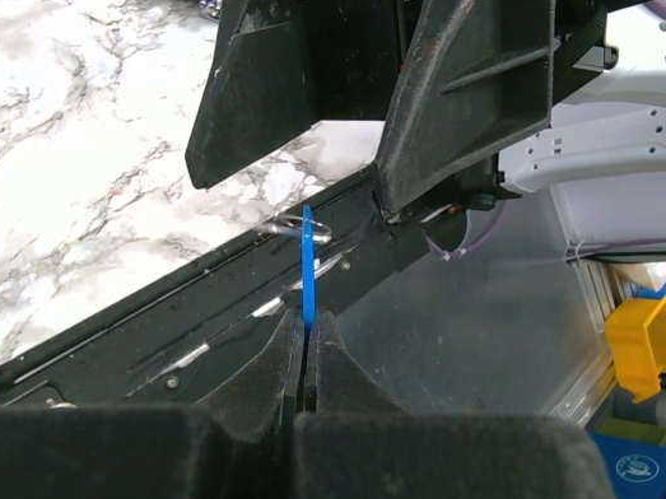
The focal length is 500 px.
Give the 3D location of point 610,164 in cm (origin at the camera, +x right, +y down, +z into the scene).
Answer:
(26.7, -8.2, 47.8)

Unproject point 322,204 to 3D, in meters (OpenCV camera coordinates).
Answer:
(-0.012, -0.054, 0.602)

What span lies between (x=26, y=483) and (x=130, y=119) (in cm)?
50.1

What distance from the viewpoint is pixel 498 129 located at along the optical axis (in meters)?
0.165

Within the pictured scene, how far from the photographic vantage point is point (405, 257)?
670 mm

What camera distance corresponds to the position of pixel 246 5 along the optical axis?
0.167 m

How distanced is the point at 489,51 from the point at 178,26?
1.441ft

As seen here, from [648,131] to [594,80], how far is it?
205 mm

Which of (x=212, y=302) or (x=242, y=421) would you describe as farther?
(x=212, y=302)

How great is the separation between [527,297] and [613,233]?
18.7 centimetres

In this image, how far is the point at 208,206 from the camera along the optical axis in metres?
0.521

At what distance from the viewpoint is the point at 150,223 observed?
488 millimetres

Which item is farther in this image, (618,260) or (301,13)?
(618,260)

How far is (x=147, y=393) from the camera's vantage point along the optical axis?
0.478 m

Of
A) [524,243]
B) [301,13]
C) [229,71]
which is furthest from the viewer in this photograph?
[524,243]

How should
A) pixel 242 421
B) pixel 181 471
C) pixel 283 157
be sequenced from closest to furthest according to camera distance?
1. pixel 181 471
2. pixel 242 421
3. pixel 283 157

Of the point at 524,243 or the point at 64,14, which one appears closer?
the point at 64,14

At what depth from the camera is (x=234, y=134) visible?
6.65 inches

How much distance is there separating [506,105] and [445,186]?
48.6 cm

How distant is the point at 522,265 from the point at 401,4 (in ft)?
2.320

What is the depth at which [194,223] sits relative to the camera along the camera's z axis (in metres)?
0.512

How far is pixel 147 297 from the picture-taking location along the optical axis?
0.485m

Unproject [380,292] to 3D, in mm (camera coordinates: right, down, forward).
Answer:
(61, 55, 647)
